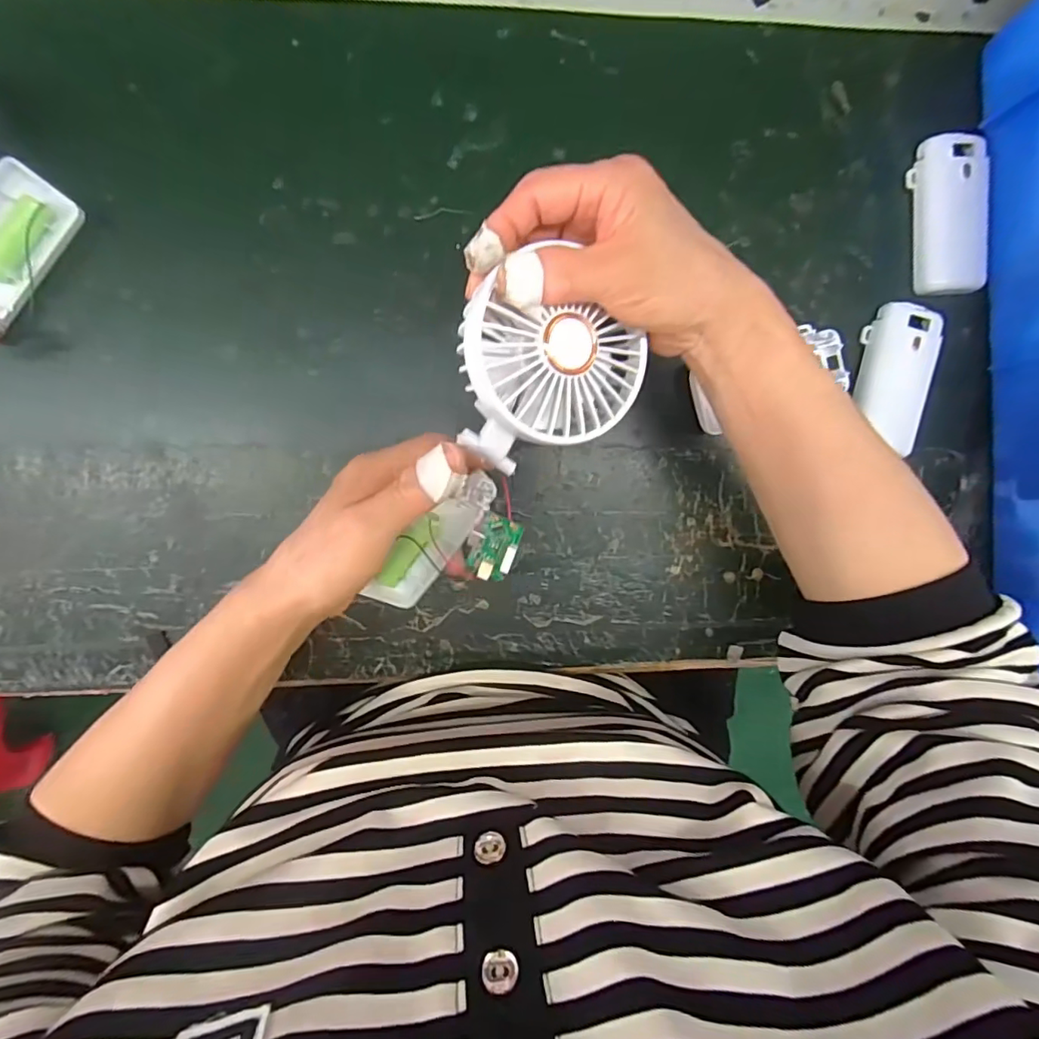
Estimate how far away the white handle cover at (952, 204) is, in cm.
34.3
